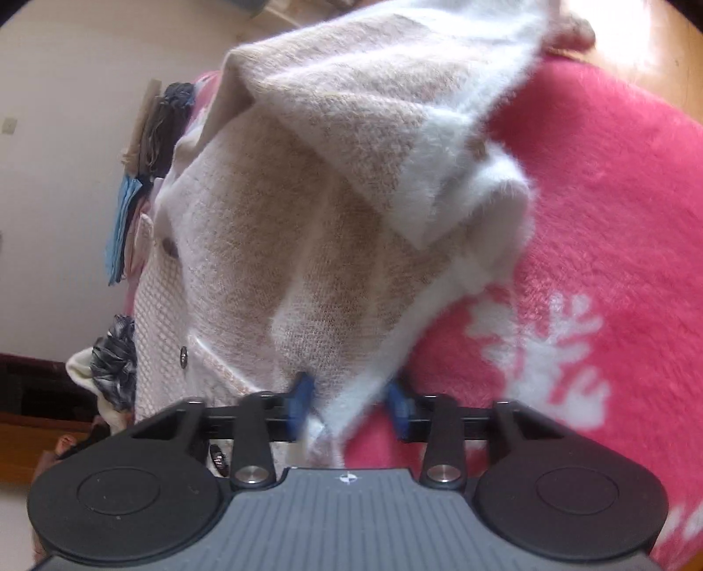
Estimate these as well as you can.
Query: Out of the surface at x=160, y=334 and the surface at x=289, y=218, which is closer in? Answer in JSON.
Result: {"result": "surface at x=289, y=218"}
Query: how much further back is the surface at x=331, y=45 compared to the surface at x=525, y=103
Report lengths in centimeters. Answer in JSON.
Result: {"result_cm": 2.1}
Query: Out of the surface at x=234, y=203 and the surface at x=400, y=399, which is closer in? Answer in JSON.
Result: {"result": "surface at x=400, y=399"}
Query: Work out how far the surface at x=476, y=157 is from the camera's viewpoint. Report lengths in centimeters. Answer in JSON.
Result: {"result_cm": 10.6}
